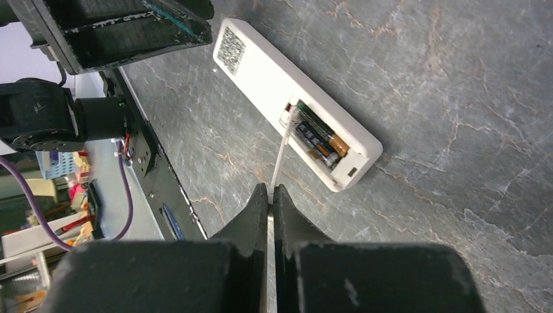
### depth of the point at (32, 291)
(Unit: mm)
2923 millimeters

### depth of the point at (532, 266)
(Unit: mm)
121 millimeters

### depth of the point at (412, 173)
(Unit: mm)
150 millimeters

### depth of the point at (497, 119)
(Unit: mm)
120 millimeters

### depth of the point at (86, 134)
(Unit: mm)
385 millimeters

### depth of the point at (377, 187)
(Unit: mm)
166 millimeters

